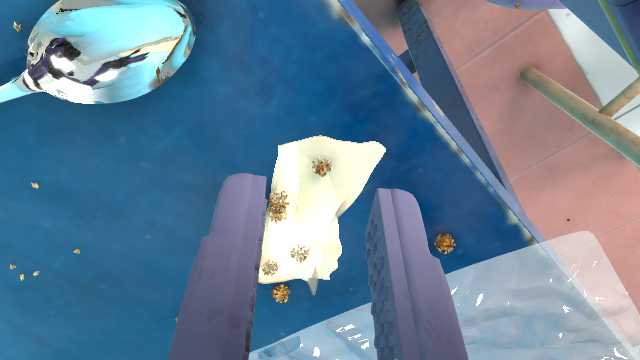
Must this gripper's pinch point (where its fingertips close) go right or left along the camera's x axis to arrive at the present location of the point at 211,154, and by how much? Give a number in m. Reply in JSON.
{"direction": "left", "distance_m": 0.034}

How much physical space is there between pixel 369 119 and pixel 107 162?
84 mm

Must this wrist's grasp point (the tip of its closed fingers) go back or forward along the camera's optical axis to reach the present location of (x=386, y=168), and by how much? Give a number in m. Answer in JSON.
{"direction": "forward", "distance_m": 0.033}

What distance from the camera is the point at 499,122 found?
994 mm

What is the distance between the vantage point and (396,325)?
0.094 meters

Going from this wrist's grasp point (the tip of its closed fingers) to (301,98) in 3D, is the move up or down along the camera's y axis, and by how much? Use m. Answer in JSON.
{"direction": "up", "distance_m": 0.030}

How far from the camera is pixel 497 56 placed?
0.909 meters

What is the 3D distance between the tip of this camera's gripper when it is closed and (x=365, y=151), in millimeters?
36

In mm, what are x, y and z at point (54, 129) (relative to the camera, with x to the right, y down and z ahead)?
(-80, -15, 154)

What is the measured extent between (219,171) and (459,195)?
0.262ft

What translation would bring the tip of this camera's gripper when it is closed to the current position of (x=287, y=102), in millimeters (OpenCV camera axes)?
(-9, -29, 18)

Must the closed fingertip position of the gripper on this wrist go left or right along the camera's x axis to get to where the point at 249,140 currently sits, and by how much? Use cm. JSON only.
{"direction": "left", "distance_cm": 2.1}

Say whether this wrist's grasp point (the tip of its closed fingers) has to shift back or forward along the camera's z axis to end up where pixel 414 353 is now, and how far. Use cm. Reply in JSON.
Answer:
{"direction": "back", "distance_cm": 4.1}

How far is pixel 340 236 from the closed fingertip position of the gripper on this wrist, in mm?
54

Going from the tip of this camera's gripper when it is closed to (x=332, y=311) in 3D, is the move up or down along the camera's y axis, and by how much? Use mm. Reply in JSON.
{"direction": "down", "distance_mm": 47}

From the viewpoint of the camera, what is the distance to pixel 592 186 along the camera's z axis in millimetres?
1094

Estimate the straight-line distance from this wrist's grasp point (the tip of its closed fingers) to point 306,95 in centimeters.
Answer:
3.6

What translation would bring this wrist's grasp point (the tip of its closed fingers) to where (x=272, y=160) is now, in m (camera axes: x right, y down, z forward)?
(-0.015, -0.013, 0.031)

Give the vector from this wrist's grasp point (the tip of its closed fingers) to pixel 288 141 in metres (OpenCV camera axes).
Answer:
(-0.009, -0.019, 0.027)
